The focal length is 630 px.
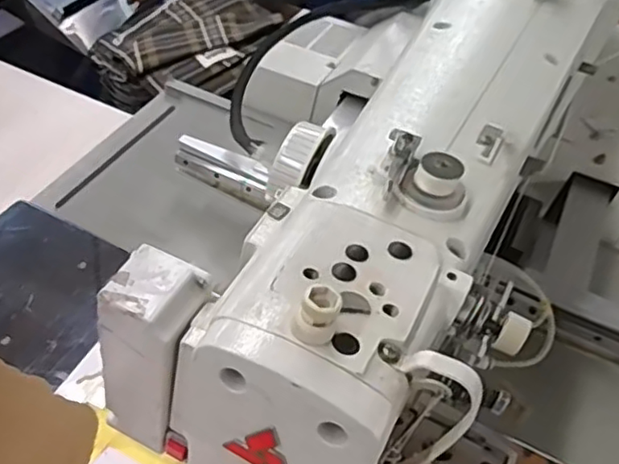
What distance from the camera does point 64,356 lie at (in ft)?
1.783

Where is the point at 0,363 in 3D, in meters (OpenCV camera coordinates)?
(-0.269, 0.114, 0.504)

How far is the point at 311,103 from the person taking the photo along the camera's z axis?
0.869 meters

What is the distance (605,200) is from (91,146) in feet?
1.972

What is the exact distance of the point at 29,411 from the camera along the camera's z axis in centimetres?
47.6

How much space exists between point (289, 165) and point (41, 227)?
13.05 inches

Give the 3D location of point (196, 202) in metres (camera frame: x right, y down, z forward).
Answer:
(-0.134, -0.034, 0.739)

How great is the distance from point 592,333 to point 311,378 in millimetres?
452

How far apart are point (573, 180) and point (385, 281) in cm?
54.2

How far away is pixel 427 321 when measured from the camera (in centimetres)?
32.6

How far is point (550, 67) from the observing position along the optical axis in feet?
1.785

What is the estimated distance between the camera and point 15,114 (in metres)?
0.811

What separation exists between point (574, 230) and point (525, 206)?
86mm

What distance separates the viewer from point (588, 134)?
0.804m

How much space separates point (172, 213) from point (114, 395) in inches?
15.54

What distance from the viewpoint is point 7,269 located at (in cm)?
59.9

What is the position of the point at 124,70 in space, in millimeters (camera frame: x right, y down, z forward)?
(-300, -259, 1011)

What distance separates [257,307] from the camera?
305mm
